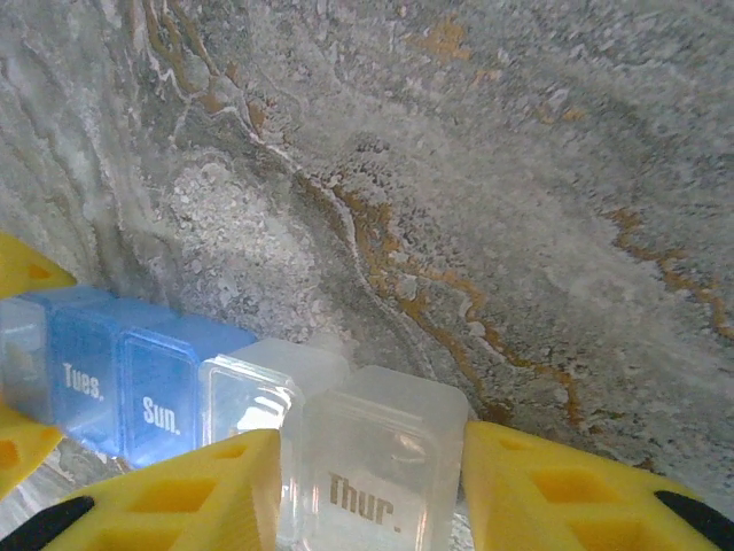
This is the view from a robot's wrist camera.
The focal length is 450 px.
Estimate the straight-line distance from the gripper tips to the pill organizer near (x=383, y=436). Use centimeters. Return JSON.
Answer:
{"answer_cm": 1.0}
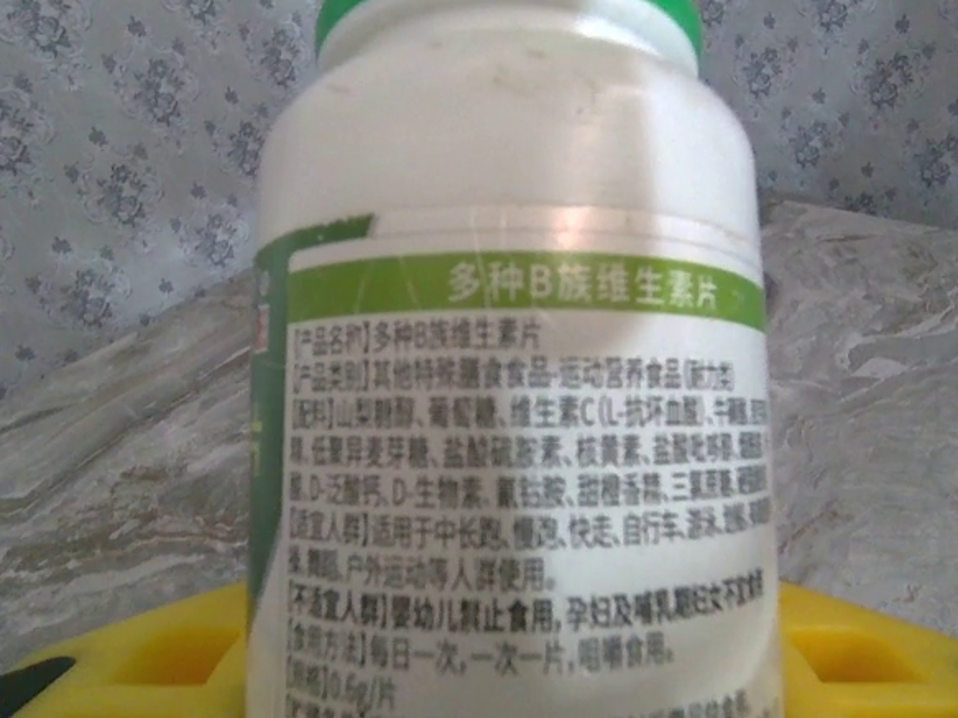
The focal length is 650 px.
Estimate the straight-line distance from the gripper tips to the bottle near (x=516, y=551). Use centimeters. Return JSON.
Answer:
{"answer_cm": 5.5}
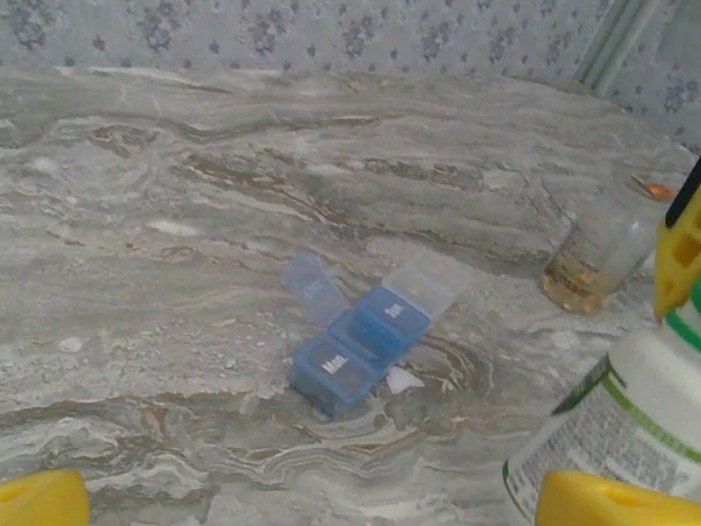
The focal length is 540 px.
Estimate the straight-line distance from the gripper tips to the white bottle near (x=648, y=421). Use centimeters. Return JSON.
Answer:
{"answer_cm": 13.8}
